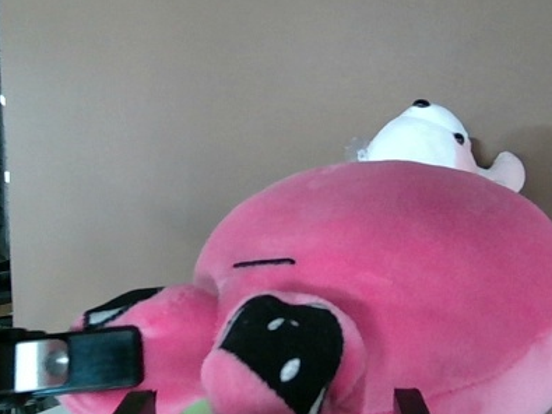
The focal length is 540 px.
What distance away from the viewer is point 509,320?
0.19 metres

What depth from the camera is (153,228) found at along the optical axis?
3.260ft

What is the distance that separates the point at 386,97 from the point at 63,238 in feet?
2.97

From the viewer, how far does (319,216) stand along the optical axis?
0.20 m

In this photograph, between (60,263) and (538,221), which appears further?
(60,263)

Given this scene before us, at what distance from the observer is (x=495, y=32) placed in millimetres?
525

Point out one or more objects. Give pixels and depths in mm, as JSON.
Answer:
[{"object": "pink toy", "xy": [446, 280], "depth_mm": 186}]

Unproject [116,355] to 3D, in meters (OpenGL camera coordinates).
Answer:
(-0.060, -0.056, -0.207)

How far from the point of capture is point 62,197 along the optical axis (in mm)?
1237

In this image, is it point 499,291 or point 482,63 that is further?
point 482,63

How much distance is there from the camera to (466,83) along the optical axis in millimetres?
553

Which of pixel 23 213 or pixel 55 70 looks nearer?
pixel 55 70

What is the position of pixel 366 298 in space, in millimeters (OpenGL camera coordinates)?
(30, -31, -179)

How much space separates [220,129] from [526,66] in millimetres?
462

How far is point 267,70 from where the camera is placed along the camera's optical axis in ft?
2.46

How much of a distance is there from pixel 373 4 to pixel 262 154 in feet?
0.85

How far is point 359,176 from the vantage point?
0.716 ft

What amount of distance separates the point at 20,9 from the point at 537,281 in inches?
53.88
